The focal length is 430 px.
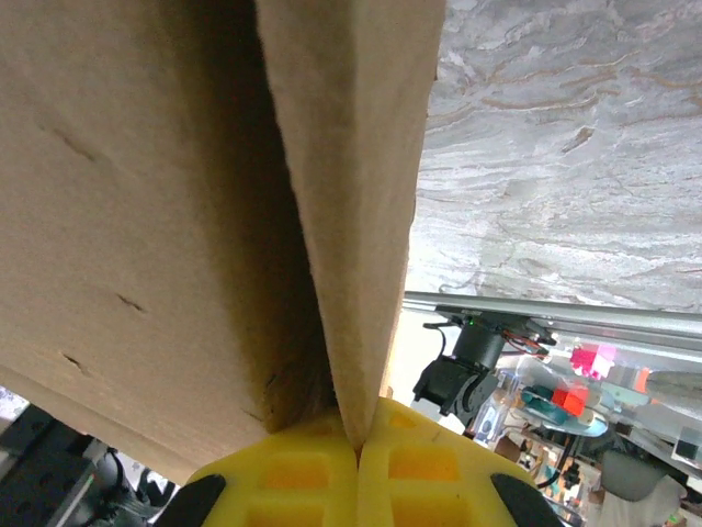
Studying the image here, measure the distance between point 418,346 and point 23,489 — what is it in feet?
2.49

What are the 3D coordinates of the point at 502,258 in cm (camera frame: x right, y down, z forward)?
(13.6, -0.5, 38.7)

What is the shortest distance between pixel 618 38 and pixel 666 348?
35.4cm

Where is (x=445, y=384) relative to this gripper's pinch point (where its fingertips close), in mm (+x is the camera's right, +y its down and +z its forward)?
(125, 127, 483)

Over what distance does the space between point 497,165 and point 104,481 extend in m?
0.32

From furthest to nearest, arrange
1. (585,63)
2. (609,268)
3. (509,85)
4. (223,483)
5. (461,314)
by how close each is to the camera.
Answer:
(461,314)
(609,268)
(509,85)
(585,63)
(223,483)

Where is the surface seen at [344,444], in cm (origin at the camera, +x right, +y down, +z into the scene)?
(-0.1, 3.1, 7.3)

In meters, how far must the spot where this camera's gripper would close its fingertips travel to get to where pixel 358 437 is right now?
0.02

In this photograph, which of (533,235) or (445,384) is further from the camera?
(445,384)

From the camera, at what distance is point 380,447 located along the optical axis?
0.07m

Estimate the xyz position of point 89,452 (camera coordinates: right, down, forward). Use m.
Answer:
(-0.166, 0.119, 0.268)

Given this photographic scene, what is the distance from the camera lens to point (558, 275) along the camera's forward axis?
1.188ft

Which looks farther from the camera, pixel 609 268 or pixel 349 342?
pixel 609 268

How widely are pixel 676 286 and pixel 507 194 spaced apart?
0.13 m

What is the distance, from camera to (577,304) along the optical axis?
15.96 inches

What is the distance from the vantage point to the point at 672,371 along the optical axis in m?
0.43

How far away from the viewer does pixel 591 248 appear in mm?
295

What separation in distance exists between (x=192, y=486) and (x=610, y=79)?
0.20m

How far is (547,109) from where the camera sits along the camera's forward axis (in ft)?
0.65

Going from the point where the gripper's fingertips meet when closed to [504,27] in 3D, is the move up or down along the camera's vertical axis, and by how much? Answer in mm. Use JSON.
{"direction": "up", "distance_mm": 129}

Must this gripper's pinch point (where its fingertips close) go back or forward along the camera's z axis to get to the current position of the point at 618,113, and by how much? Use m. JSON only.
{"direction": "forward", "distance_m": 0.087}

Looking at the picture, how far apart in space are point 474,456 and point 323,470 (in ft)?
0.08

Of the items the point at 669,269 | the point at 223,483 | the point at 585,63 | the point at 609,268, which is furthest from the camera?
the point at 609,268

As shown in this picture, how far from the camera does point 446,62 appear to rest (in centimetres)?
20.0

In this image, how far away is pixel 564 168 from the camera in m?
0.23

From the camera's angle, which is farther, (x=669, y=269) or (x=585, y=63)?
(x=669, y=269)

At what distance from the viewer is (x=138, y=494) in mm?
323
